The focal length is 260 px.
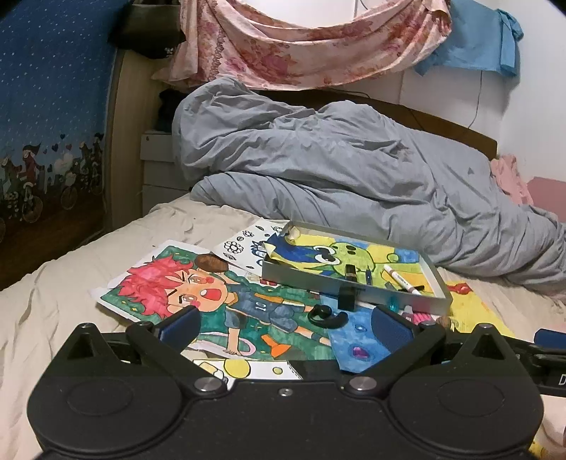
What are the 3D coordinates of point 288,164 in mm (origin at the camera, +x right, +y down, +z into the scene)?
(5, -223, 728)

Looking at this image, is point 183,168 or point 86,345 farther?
point 183,168

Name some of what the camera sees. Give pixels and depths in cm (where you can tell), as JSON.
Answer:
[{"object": "blue pen", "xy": [368, 276], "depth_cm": 48.9}, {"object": "blue curtain", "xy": [50, 106]}, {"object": "tray", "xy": [304, 280], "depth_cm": 43.5}, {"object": "black box", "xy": [347, 297], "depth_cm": 39.7}, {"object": "earpiece", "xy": [325, 317], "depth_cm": 37.8}, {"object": "rumpled grey duvet", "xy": [336, 170], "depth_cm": 69.2}]

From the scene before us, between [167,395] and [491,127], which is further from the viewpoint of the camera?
[491,127]

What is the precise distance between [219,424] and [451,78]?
1.74 metres

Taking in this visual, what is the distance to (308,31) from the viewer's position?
936 millimetres

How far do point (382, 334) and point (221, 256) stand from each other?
404 mm

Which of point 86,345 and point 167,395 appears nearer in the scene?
point 167,395

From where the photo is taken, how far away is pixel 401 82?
120.9 cm

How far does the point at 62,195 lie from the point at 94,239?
11.55 inches

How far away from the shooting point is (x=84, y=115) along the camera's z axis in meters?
0.67

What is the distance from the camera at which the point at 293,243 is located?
606mm

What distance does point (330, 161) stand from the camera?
696mm

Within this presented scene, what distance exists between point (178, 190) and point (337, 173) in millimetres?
780

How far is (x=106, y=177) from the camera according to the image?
93.2 centimetres

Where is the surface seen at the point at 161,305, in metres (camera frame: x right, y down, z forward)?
(-0.169, 0.084, 0.324)

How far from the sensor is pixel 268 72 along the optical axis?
1122mm

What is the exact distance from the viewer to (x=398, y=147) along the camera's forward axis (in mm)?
761
